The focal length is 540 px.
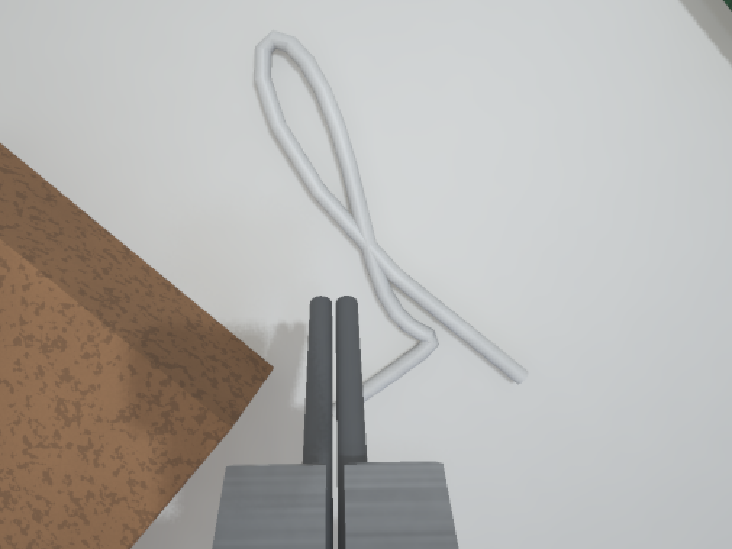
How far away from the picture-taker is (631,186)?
0.620 ft

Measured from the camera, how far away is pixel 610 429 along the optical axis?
20.6 cm

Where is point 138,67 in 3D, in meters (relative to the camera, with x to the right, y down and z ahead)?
(-0.085, -0.077, 0.195)

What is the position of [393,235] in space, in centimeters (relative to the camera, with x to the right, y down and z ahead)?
(1.0, -1.5, 19.9)

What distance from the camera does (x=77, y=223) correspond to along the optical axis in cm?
19.6

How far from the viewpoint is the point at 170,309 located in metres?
0.193

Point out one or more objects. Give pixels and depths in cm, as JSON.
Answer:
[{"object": "box", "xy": [29, 381], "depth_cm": 16.5}]

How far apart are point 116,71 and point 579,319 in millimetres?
194

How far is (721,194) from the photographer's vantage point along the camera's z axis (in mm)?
187

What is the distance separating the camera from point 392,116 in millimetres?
191

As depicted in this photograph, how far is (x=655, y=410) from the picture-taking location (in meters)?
0.204

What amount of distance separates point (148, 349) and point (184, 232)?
0.057 m

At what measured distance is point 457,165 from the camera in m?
0.193
